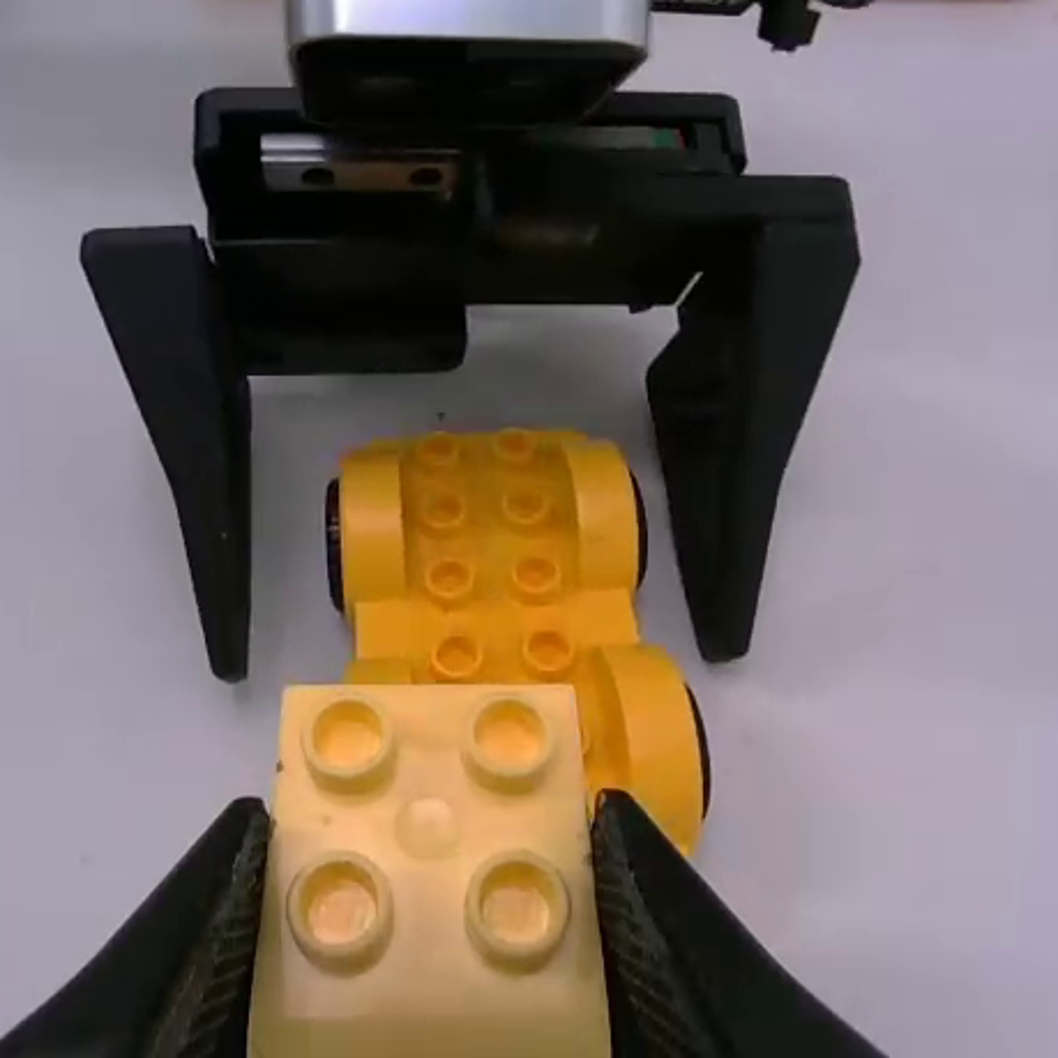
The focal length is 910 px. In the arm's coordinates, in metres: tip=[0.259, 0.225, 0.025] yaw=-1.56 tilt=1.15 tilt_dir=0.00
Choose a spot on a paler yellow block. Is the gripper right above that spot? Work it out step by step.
Paler yellow block: pixel (429, 907)
Going straight down, the gripper lands at: (435, 846)
Offset right in the picture ≈ -0.001 m
Offset up in the picture ≈ -0.008 m
Picture right, in the arm's axes = (cos(yaw), sin(yaw)) = (cos(-1.56), sin(-1.56)) = (0.011, -1.000)
Picture up, in the arm's axes = (-sin(yaw), cos(yaw)) = (1.000, 0.011)
Move = offset right × picture right + offset up × picture up = -0.001 × (0.011, -1.000) + (-0.008) × (1.000, 0.011) = (-0.008, 0.001) m
New position = tip + move = (0.259, 0.225) + (-0.008, 0.001) = (0.251, 0.226) m
Distance to move = √((-0.008)² + 0.001²) = 0.008 m
Lined up (within 0.02 m)? 0.008 < 0.02, so yes
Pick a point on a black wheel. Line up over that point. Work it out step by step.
Black wheel: pixel (330, 494)
Going straight down, the gripper lands at: (435, 846)
Offset right in the picture ≈ -0.020 m
Offset up in the picture ≈ 0.083 m
Picture right, in the arm's axes = (cos(yaw), sin(yaw)) = (cos(-1.56), sin(-1.56)) = (0.011, -1.000)
Picture up, in the arm's axes = (-sin(yaw), cos(yaw)) = (1.000, 0.011)
Move = offset right × picture right + offset up × picture up = -0.020 × (0.011, -1.000) + 0.083 × (1.000, 0.011) = (0.083, 0.021) m
New position = tip + move = (0.259, 0.225) + (0.083, 0.021) = (0.342, 0.246) m
Distance to move = √(0.083² + 0.021²) = 0.086 m
Already lined up (within 0.02 m)? 0.086 ≥ 0.02, so no
